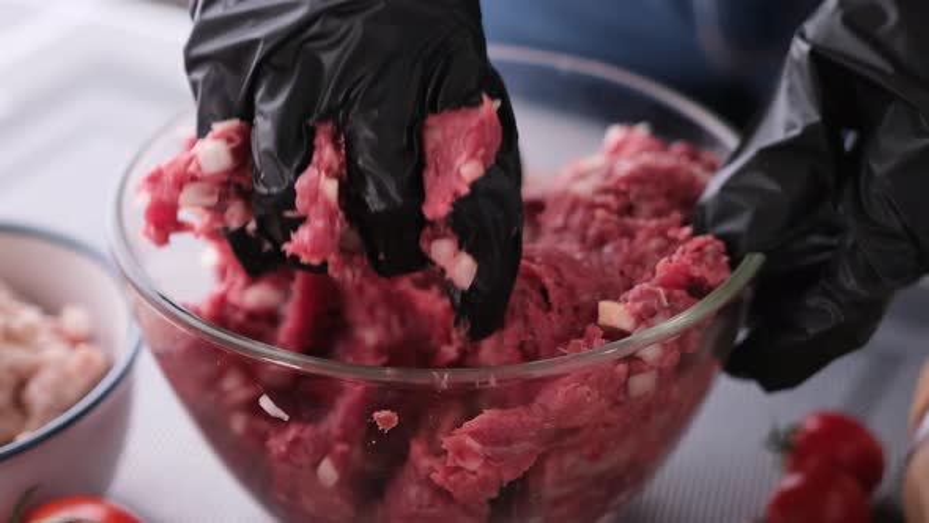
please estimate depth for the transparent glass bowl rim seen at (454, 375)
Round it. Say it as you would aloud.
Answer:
eighteen inches
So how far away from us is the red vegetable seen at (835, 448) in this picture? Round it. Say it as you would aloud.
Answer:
twenty-two inches
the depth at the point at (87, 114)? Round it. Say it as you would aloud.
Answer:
thirty inches
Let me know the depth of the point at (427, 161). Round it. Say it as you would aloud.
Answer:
seventeen inches
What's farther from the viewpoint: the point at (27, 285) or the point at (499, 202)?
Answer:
the point at (27, 285)
